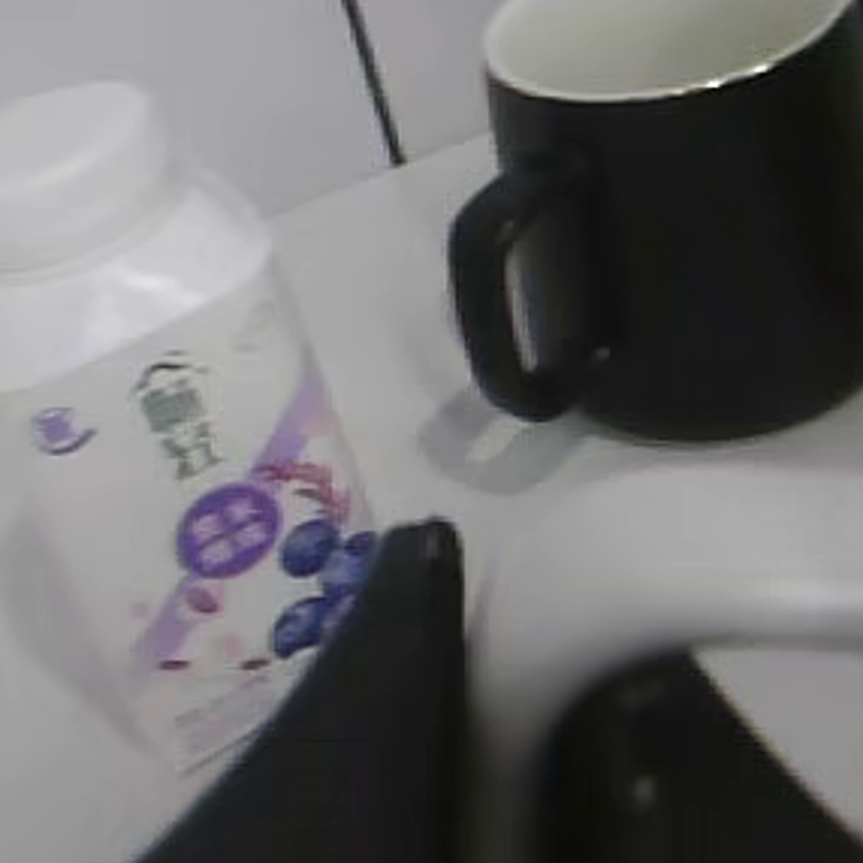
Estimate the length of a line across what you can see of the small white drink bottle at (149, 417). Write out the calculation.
Physical size ≈ 5.2 cm
Endpoints: (23, 483), (302, 338)
Apparent size = √((302 − 23)² + (483 − 338)²) = 314 px
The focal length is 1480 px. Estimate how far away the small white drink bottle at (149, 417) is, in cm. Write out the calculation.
Depth = focal length × physical size ÷ apparent size = 1480 × 5.2 ÷ 314 = 24.5 cm
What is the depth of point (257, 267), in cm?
25.4
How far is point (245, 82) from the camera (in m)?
0.440
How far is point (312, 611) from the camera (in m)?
0.279
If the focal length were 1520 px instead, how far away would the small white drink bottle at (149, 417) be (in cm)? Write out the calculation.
Depth = focal length × physical size ÷ apparent size = 1520 × 5.2 ÷ 314 = 25.2 cm
